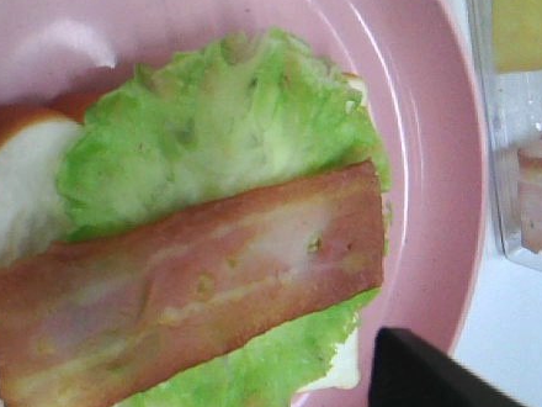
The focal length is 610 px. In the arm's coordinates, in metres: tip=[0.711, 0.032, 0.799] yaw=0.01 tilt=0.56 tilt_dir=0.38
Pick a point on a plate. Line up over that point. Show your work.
Plate: at (10, 24)
Spot straight below the gripper: (112, 322)
Gap right in the image ≈ -0.014 m
Gap up in the image ≈ 0.071 m
Image right, in the arm's axes = (cos(yaw), sin(yaw)) = (cos(0.01), sin(0.01)) = (1.000, 0.010)
Image up, in the arm's axes = (-sin(yaw), cos(yaw)) = (-0.010, 1.000)
Move = gap right × image right + gap up × image up = -0.014 × (1.000, 0.010) + 0.071 × (-0.010, 1.000) = (-0.015, 0.071) m
Goal = tip + move = (0.711, 0.032) + (-0.015, 0.071) = (0.696, 0.103) m
Distance to move = √((-0.015)² + 0.071²) = 0.073 m
Lined up before moving (within 0.02 m)? 0.073 ≥ 0.02, so no
